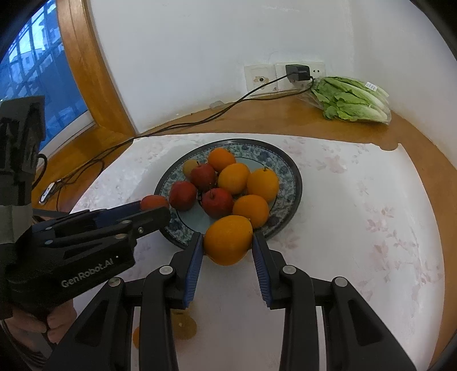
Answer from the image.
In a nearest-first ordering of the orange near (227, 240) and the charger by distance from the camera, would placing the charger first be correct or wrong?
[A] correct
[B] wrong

B

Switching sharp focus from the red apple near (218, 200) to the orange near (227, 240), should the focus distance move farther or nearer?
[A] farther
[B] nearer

B

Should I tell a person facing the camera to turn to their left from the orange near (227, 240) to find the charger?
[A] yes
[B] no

A

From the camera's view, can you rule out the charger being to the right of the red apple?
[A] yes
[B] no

B

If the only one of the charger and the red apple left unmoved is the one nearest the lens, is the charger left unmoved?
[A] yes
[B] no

B

